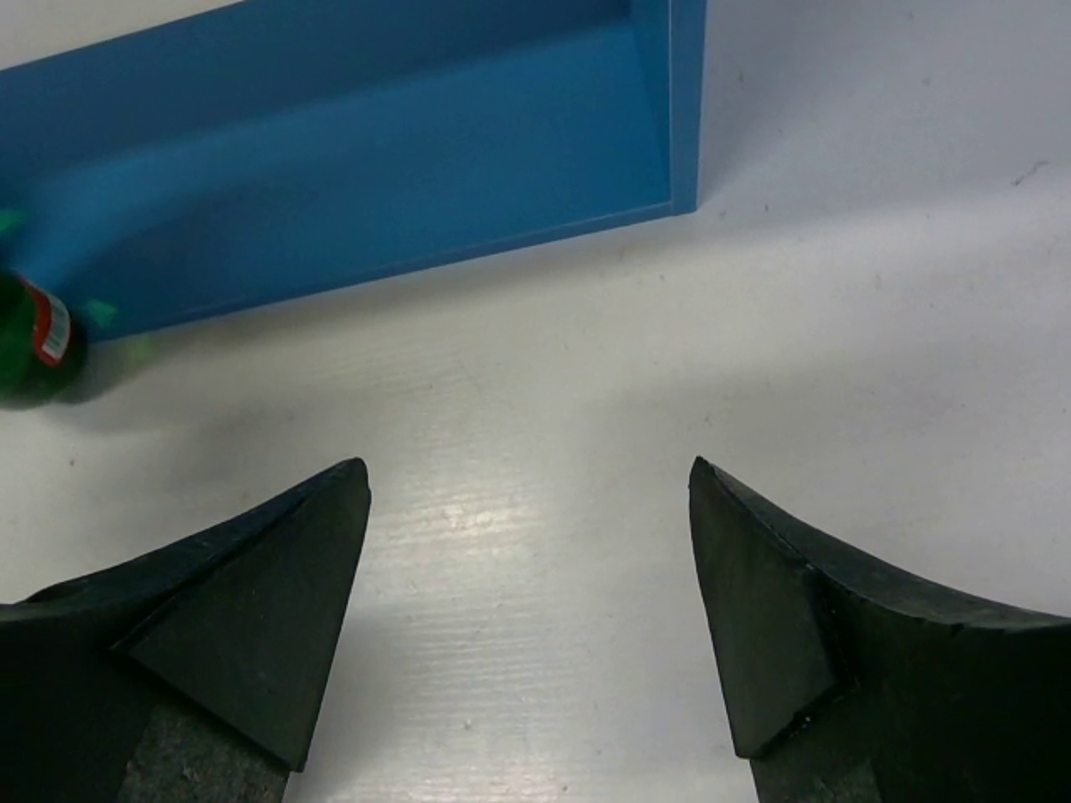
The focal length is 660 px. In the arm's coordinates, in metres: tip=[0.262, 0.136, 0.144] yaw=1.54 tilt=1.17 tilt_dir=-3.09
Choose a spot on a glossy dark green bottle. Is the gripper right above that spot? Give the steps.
Glossy dark green bottle: pixel (42, 338)
Going straight down, the gripper lands at: (608, 531)
Gap right in the image ≈ -0.266 m
Gap up in the image ≈ 0.091 m
Image right, in the arm's axes = (cos(yaw), sin(yaw)) = (cos(1.54), sin(1.54)) = (0.031, 1.000)
Image up, in the arm's axes = (-sin(yaw), cos(yaw)) = (-1.000, 0.031)
Move = gap right · image right + gap up · image up = -0.266 · (0.031, 1.000) + 0.091 · (-1.000, 0.031) = (-0.099, -0.263) m
Target = tip + move = (0.262, 0.136) + (-0.099, -0.263) = (0.163, -0.127) m
Length of the move = √((-0.099)² + (-0.263)²) = 0.281 m
Lined up (within 0.02 m)? 0.281 ≥ 0.02, so no
